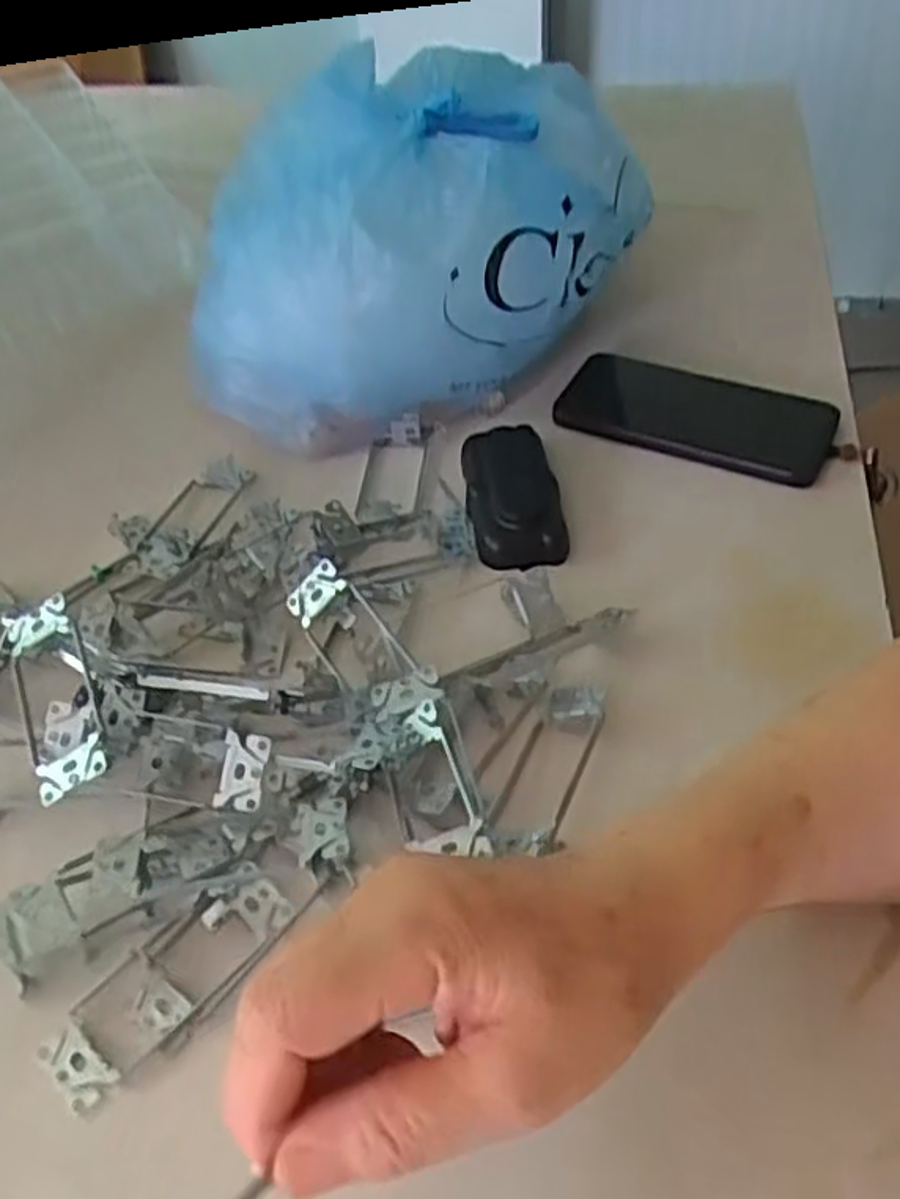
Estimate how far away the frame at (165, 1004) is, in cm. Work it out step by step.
Opposite edges: (51, 1082), (274, 883)
Real span ≈ 11.8 cm
Span in pixels = √((274 − 51)² + (1082 − 883)²) = 299 px
Focal length ≈ 960 px
Distance = focal length × real span / span in pixels = 960 × 11.8 / 299 = 37.9 cm
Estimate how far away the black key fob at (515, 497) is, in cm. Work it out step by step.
Opposite edges: (498, 427), (527, 570)
Real span ≈ 8.5 cm
Span in pixels = √((527 − 498)² + (570 − 427)²) = 146 px
Distance = focal length × real span / span in pixels = 960 × 8.5 / 146 = 55.9 cm
